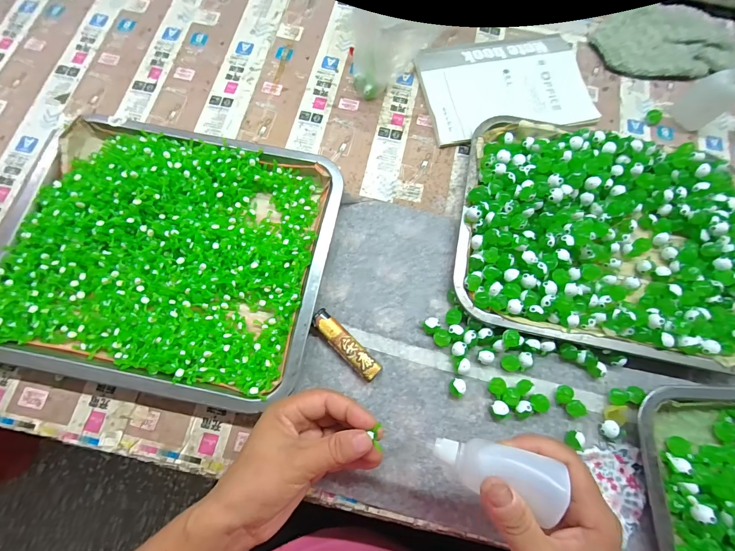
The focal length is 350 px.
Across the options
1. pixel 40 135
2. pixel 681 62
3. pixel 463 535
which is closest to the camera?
pixel 463 535

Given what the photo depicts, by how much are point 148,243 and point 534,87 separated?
46.8 cm

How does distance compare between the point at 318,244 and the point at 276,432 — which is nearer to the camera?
the point at 276,432

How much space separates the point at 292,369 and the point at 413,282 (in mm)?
146

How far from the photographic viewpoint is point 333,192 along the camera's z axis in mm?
359

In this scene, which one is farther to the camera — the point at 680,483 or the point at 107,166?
the point at 107,166

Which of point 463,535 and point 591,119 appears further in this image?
point 591,119

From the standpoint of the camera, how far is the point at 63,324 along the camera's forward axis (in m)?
0.325

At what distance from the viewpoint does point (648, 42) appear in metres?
0.431

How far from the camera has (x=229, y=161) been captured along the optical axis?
1.188ft

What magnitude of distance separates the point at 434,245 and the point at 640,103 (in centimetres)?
32.7

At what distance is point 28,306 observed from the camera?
320 millimetres

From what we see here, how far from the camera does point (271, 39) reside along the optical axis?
1.442 feet

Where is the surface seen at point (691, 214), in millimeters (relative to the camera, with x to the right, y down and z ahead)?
(337, -64, 363)

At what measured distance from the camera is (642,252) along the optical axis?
1.187 ft

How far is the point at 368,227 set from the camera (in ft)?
1.225

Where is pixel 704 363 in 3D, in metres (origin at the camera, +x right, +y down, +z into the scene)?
(0.306, 0.080, 0.317)

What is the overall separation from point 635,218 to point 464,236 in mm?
200

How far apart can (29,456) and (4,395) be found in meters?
0.899

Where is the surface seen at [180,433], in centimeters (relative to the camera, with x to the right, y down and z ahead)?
(-16.6, 14.0, 30.8)

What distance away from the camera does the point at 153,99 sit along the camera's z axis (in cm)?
41.4

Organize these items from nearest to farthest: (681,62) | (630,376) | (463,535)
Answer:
(463,535) < (630,376) < (681,62)

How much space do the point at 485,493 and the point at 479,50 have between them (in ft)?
1.561
